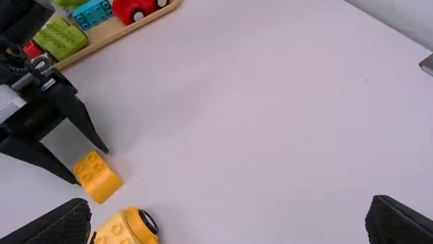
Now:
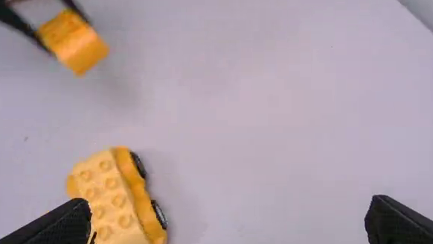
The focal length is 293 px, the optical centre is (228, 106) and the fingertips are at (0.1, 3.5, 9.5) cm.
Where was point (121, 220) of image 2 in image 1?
out of view
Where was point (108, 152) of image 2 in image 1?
[119, 215]
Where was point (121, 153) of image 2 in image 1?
[130, 213]
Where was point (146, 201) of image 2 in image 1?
out of view
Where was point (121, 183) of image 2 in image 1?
[133, 243]
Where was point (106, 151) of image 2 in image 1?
[116, 214]
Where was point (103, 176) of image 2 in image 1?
[116, 239]
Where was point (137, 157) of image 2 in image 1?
[146, 214]
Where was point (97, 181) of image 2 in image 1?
out of view
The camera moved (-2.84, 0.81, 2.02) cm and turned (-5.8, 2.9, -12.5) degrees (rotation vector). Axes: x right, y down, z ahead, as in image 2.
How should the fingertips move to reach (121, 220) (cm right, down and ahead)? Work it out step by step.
Same point in image 1: out of view, so can't triangulate
Estimated depth ≈ 21.0 cm
Right of the camera = (x - centre x) · depth / focal length = (121 - 228) · 21.0 / 293 = -7.7 cm
Down from the camera = (y - centre y) · depth / focal length = (220 - 106) · 21.0 / 293 = 8.2 cm
Offset = (right, down, depth) - fingertips = (-7.7, 8.2, 21.0) - (0.1, 3.5, 9.5) = (-7.8, 4.7, 11.5) cm
Between the fingers? no
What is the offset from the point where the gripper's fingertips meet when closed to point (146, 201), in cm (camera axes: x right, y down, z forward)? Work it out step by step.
Same point in image 1: out of view, so can't triangulate
Estimated depth ≈ 22.8 cm
Right of the camera ≈ -6.5 cm
Down from the camera ≈ 7.5 cm
Offset = (right, down, depth) - fingertips = (-6.5, 7.5, 22.8) - (0.1, 3.5, 9.5) = (-6.6, 4.0, 13.3) cm
Between the fingers? no
